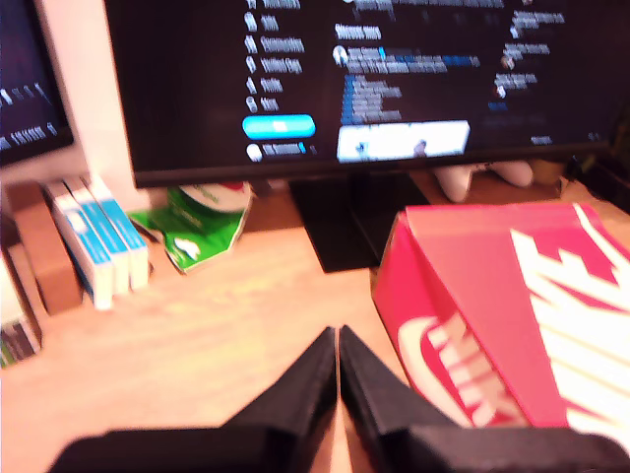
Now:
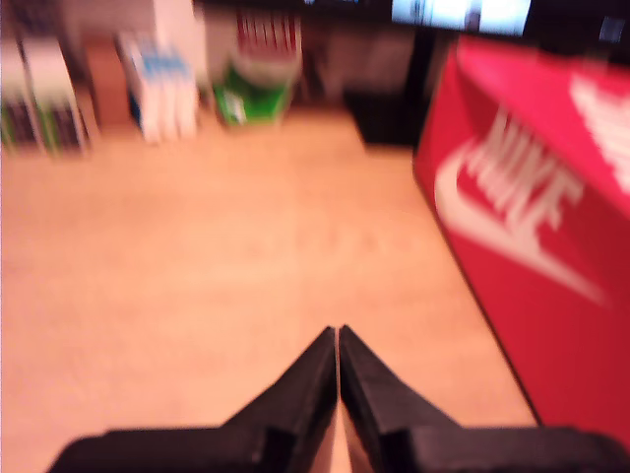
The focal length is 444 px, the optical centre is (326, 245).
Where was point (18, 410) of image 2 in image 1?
out of view
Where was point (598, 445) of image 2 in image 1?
on the gripper
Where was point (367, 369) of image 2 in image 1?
on the gripper
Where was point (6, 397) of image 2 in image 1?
out of view
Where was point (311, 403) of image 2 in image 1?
on the gripper
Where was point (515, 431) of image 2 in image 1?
on the gripper
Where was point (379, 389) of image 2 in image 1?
on the gripper
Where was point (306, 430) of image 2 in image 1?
on the gripper
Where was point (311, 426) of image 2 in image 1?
on the gripper
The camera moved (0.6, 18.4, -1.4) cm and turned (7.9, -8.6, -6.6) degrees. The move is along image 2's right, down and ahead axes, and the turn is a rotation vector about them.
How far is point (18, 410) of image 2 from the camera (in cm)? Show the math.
In image 1: out of view, so can't triangulate
Depth by eye ≈ 23.1 cm
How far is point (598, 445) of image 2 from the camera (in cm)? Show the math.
In image 1: it moves with the camera, so can't triangulate
Depth by eye ≈ 5.4 cm
